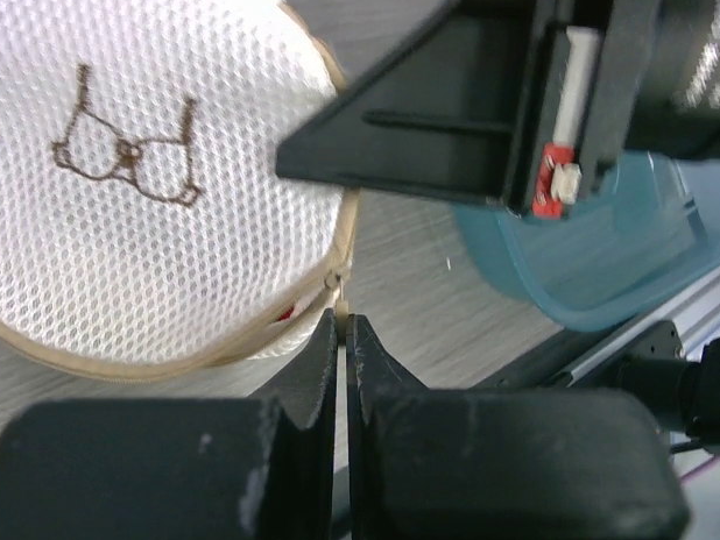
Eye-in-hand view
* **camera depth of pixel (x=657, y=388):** 385 millimeters
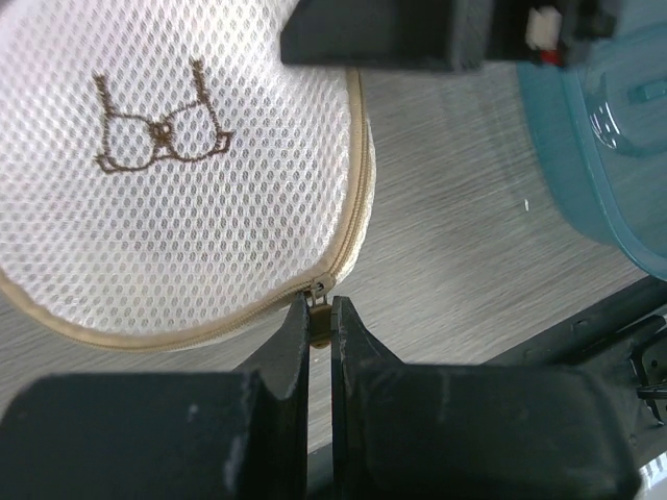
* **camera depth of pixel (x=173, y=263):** 154 millimeters
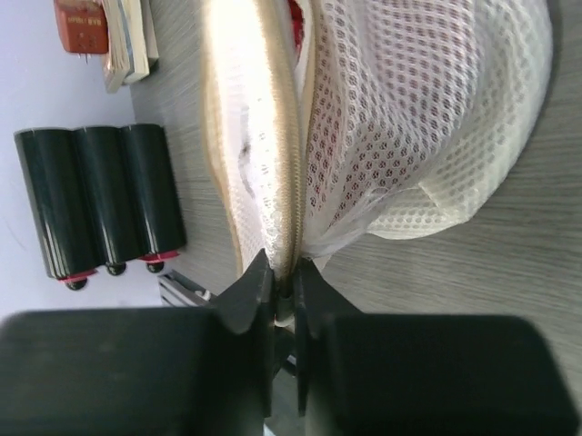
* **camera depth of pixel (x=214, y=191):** 432 millimeters
